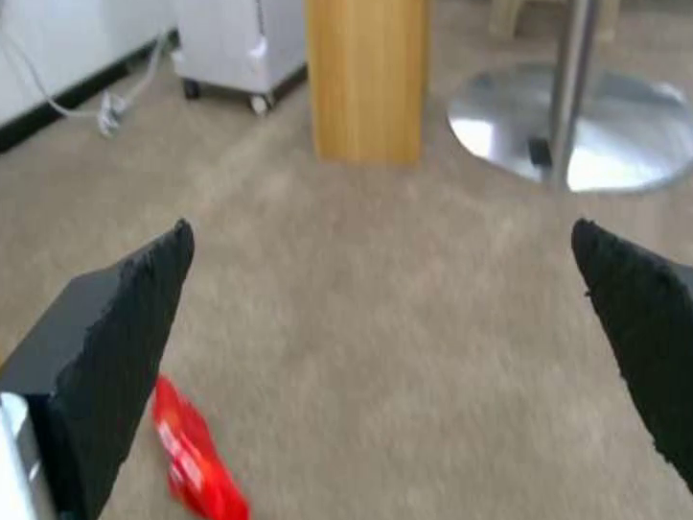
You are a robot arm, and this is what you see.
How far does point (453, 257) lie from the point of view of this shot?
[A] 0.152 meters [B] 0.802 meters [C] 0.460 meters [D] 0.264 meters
B
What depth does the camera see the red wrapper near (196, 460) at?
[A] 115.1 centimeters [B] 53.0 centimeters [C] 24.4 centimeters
B
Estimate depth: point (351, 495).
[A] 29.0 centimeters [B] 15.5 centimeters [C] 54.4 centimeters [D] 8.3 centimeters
C
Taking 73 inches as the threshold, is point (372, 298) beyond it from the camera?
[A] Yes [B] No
B
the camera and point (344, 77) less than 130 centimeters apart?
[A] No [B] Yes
B
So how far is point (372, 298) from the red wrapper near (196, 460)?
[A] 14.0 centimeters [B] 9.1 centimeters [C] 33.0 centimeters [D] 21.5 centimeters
C
